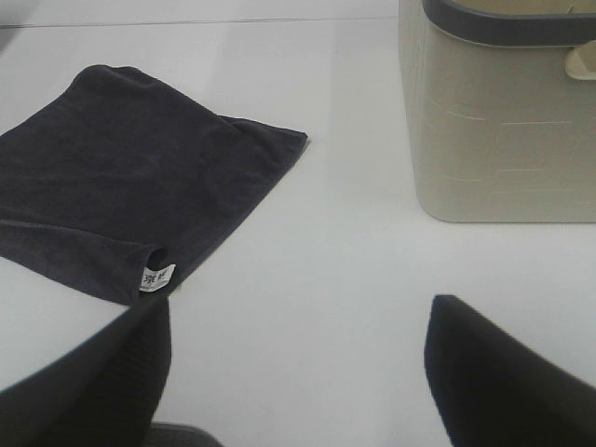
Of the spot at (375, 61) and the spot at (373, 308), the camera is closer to the spot at (373, 308).
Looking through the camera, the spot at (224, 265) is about 44.3 cm away.
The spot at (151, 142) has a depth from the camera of 55.8 cm.
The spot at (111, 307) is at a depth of 42.3 cm.
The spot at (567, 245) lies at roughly 43.1 cm from the camera.
